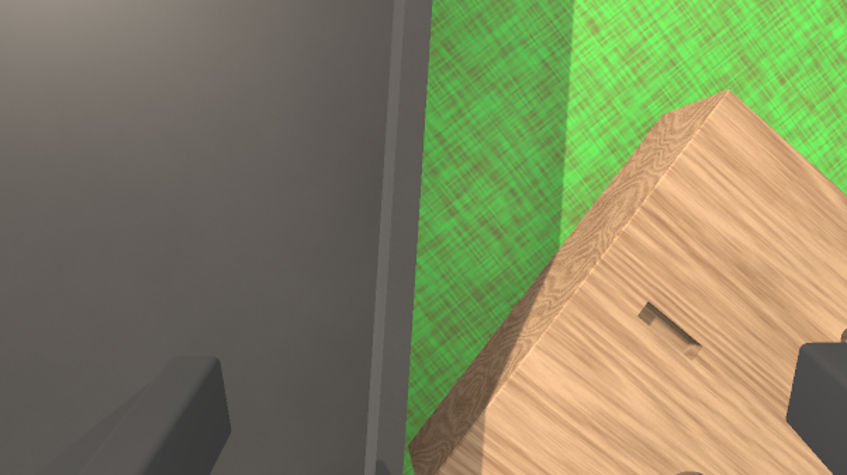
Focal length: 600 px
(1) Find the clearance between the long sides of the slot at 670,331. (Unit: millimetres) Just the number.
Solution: 5
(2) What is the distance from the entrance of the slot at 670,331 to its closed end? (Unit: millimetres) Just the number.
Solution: 7
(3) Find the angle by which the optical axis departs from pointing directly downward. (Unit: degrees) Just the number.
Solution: 6
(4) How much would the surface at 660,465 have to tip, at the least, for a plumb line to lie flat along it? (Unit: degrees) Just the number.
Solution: 90
